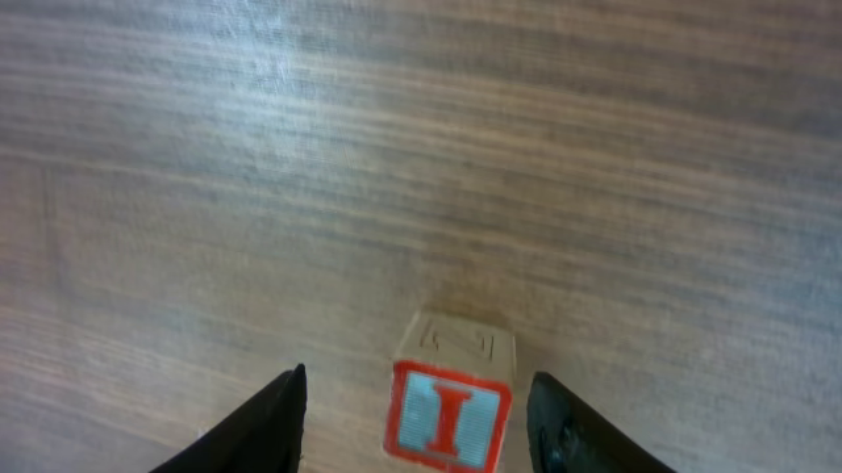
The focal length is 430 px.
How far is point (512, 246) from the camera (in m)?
0.12
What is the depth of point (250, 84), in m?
0.13
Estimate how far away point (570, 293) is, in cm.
12.2
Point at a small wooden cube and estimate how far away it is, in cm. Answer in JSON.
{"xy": [454, 359], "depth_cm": 10.9}
